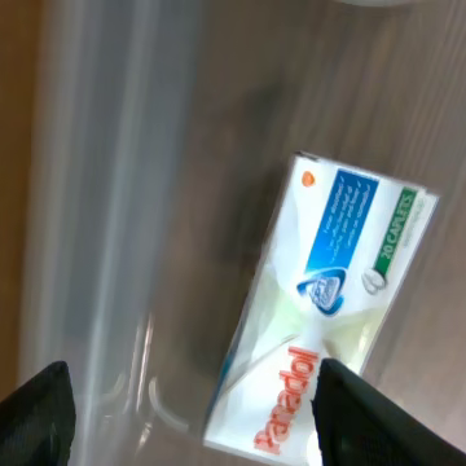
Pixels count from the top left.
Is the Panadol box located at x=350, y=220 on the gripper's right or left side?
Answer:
right
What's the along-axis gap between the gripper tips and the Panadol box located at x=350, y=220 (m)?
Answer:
0.059 meters
